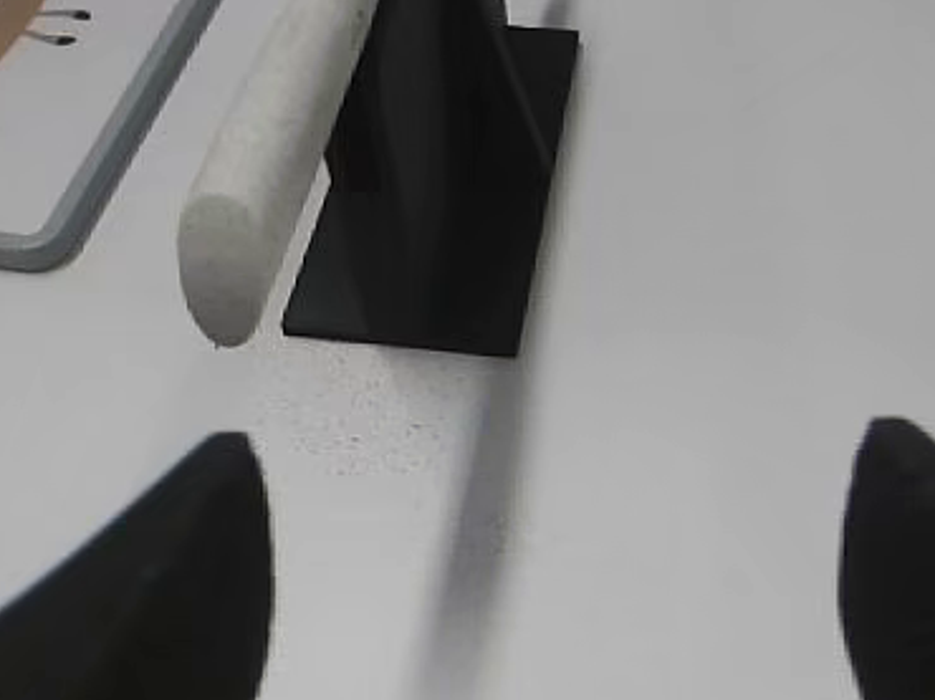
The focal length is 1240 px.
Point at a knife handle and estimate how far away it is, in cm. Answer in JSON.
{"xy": [243, 211], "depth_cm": 24.9}
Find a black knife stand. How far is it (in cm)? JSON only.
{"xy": [446, 147], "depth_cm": 39.7}
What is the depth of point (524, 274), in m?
0.42
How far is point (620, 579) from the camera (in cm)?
35.5
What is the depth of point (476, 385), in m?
0.40
